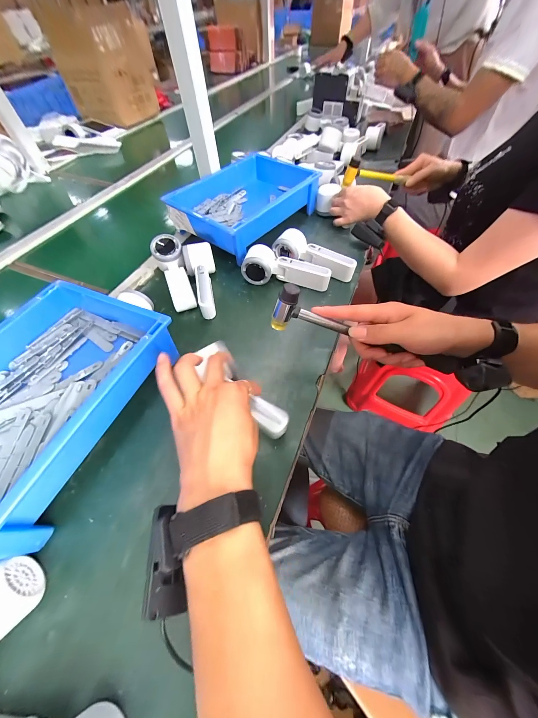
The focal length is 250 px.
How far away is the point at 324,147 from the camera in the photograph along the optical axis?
0.754 metres

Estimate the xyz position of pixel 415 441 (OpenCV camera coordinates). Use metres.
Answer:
(0.274, 0.155, 0.471)

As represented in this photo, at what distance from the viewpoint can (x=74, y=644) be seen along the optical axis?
0.786 ft

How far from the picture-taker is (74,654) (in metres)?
0.236

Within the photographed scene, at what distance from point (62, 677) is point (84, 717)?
0.051m

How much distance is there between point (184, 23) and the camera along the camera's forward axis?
467mm

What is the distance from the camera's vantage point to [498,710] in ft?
0.874

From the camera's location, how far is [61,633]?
9.62 inches

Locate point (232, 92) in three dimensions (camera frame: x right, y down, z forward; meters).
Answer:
(-0.275, -1.980, 1.867)

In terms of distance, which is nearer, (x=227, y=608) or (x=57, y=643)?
(x=227, y=608)

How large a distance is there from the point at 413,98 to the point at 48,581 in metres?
1.437

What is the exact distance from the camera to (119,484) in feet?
1.026

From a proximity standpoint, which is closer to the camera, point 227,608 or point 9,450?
point 227,608

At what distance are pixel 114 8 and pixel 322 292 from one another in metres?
1.807

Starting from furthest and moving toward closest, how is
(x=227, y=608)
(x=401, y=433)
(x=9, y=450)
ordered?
(x=401, y=433)
(x=9, y=450)
(x=227, y=608)

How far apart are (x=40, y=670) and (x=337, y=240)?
758mm

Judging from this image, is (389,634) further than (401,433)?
No

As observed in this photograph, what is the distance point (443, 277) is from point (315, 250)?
250mm

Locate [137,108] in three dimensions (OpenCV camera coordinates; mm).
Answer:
(-670, -1272, 1277)

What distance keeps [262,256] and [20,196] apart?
3.208 feet

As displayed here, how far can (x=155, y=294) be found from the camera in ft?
1.617

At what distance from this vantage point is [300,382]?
386 mm

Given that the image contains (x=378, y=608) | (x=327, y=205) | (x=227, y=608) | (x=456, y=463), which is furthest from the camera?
(x=327, y=205)
